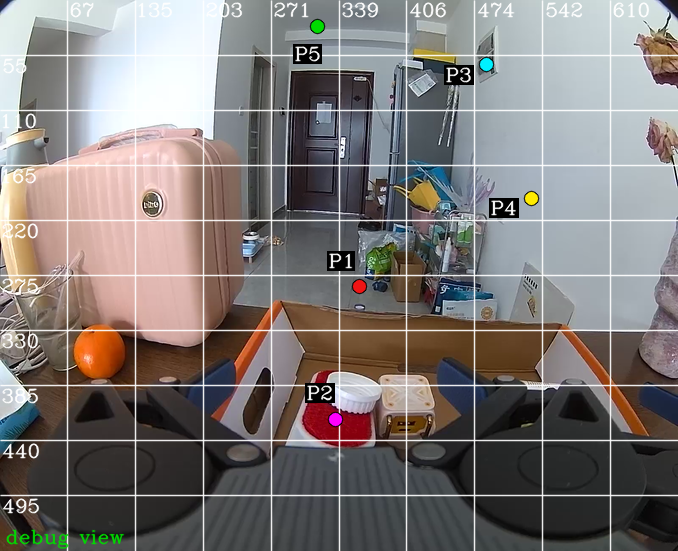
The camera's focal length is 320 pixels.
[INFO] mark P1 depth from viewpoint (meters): 2.38
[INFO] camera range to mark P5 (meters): 3.12
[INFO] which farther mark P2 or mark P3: mark P3
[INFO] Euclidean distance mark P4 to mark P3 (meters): 1.07
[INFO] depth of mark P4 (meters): 1.20
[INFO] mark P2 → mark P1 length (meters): 2.19
